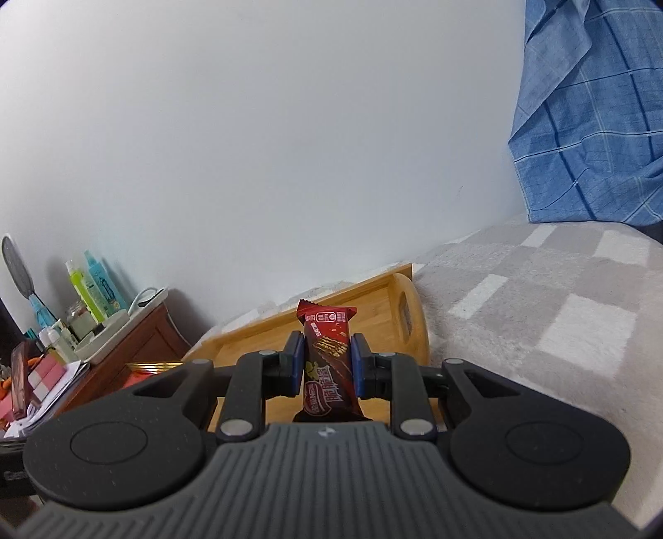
Question: The surface at x=486, y=68 closer than the surface at x=526, y=380?
Answer: No.

Question: What is the depth value of the surface at x=328, y=277? Tell me briefly.
Answer: Around 63.1 cm.

Question: Distance from the surface at x=438, y=188 to the surface at x=346, y=184? Answer in a sentence.
Answer: It's about 16.8 cm.

Question: If you stretched a string from the surface at x=486, y=68 straight to the surface at x=476, y=37, how long would it be? Tell me briefly.
Answer: 6.3 cm or so.

Question: Can you tell how far the surface at x=406, y=253 is from the camera? Tell me briefly.
Answer: About 58.3 cm from the camera.

Question: What's the range from the camera to the surface at x=438, y=188? Tell me briefly.
Answer: About 52.5 cm.

Question: What's the range from the camera to the surface at x=476, y=37? Answer in a sentence.
Answer: It's about 39.1 cm away.

Question: How far away from the viewer does the surface at x=346, y=184 sit? Answer in a sentence.
Answer: I'd say 54.9 cm.

